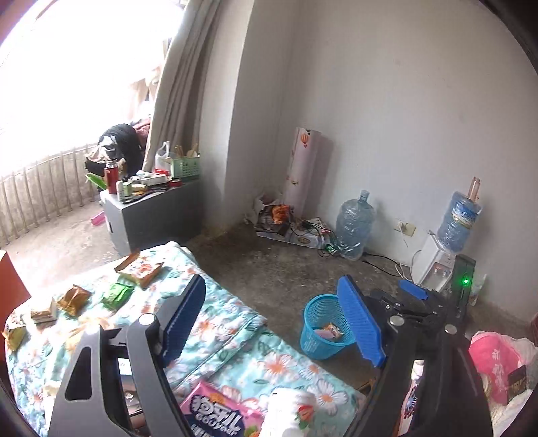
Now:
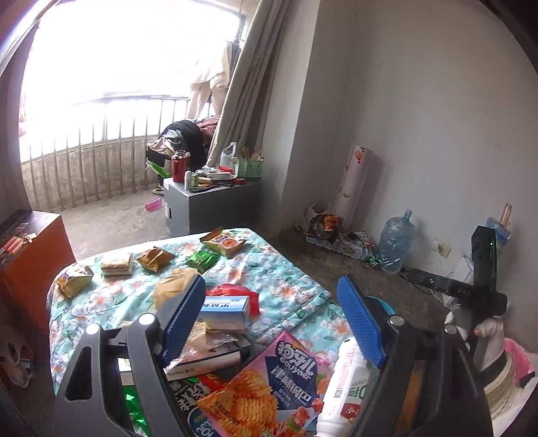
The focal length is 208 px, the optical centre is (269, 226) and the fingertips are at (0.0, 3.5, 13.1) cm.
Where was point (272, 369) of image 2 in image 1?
[190, 426]
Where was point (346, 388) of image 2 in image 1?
out of view
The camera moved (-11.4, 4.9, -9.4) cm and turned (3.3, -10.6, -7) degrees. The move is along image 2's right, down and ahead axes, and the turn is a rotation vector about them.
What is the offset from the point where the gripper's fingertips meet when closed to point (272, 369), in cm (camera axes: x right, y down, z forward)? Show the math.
Match in image 1: (190, 426)
Lens distortion: too large to triangulate
Depth ≈ 25.4 cm
Right of the camera ≈ 0.4 cm
Down from the camera ≈ 21.0 cm
From the fingertips = (right, down, depth) − fingertips = (0.4, 21.0, 25.4) − (0.0, 3.5, 13.1) = (0.4, 17.5, 12.3) cm
Between the fingers? no
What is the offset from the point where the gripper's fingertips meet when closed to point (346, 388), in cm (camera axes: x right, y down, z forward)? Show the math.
Match in image 1: out of view, so can't triangulate
Depth ≈ 21.2 cm
Right of the camera ≈ 10.9 cm
Down from the camera ≈ 22.9 cm
From the fingertips = (right, down, depth) − fingertips = (10.9, 22.9, 21.2) − (0.0, 3.5, 13.1) = (10.9, 19.4, 8.1) cm
Between the fingers? no
